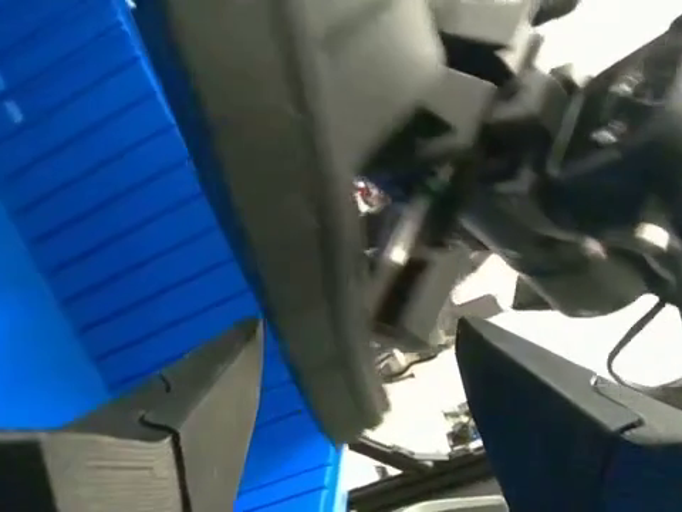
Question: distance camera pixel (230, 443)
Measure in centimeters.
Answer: 7.8 cm

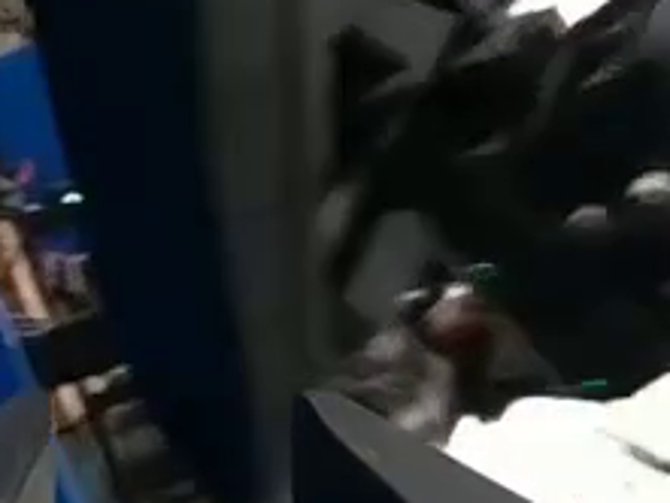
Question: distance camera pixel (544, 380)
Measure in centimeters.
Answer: 29.8 cm

